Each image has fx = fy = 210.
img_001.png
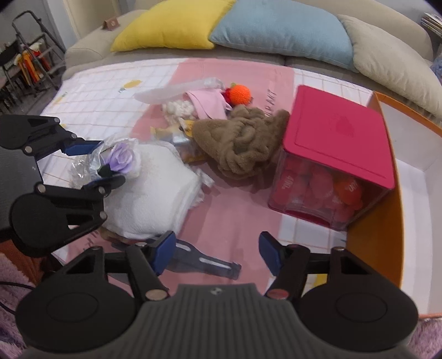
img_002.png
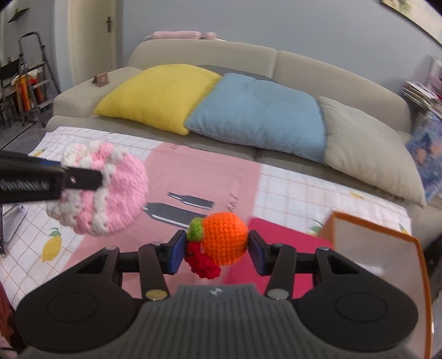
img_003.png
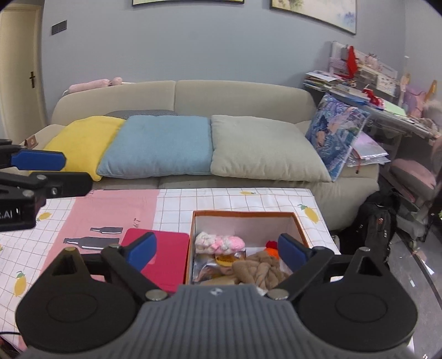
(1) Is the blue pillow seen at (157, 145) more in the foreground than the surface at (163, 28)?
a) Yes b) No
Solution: a) Yes
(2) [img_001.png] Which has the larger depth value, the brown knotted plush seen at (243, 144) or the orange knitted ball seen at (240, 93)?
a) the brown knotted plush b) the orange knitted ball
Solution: b) the orange knitted ball
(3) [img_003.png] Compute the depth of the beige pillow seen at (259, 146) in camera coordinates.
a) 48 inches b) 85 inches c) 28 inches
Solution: c) 28 inches
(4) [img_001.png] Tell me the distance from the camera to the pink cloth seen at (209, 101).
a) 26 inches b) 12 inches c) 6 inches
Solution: b) 12 inches
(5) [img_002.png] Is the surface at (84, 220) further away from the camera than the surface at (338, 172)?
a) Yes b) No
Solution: b) No
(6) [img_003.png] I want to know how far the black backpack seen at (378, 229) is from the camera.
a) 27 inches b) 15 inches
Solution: a) 27 inches
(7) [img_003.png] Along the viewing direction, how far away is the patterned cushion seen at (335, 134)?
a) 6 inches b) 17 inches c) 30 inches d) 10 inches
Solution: c) 30 inches
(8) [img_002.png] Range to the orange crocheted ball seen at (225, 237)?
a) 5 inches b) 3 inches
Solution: a) 5 inches
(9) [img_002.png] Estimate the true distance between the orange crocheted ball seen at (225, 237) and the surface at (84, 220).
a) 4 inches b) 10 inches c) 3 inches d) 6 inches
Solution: a) 4 inches
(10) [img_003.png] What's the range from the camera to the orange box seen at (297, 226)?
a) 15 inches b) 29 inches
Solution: a) 15 inches
